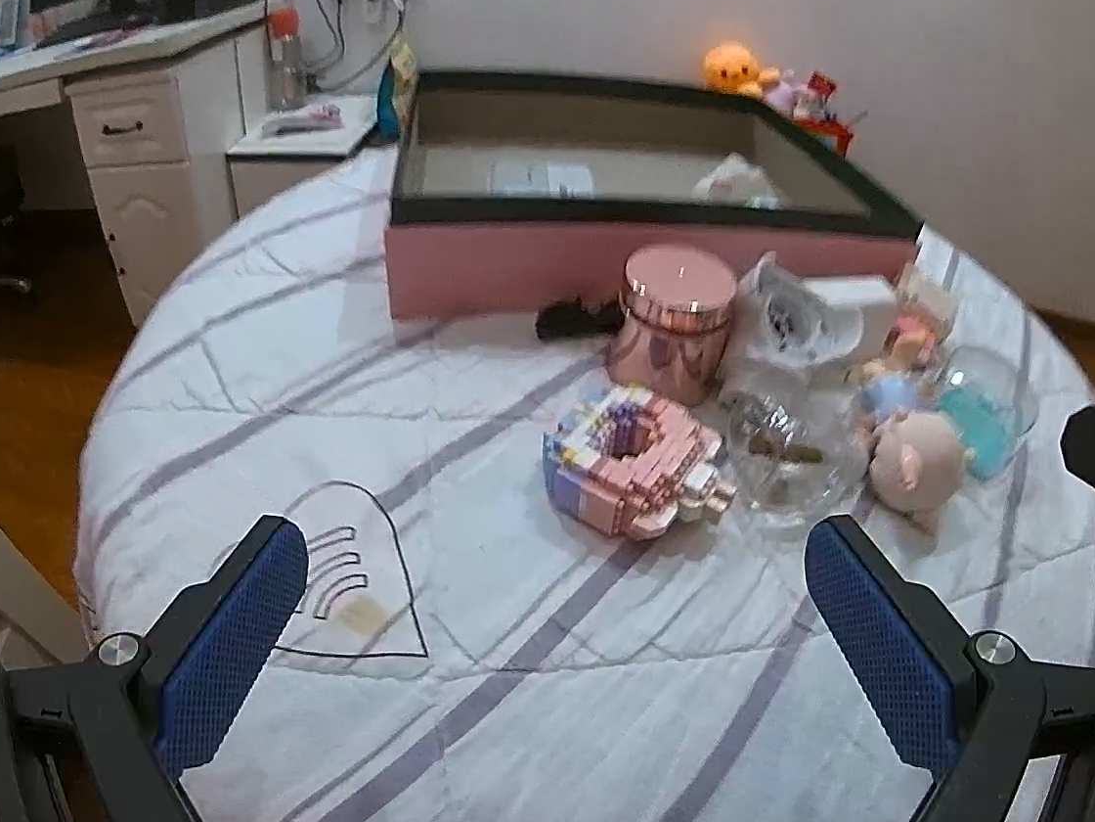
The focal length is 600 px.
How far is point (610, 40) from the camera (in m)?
1.346
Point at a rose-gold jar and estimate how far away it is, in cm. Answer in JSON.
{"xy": [676, 296], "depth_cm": 21.6}
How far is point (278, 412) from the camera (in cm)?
21.0
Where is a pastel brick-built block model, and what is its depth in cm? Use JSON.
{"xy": [627, 464], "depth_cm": 18.2}
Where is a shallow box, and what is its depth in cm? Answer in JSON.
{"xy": [551, 212], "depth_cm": 25.1}
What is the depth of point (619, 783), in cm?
12.1
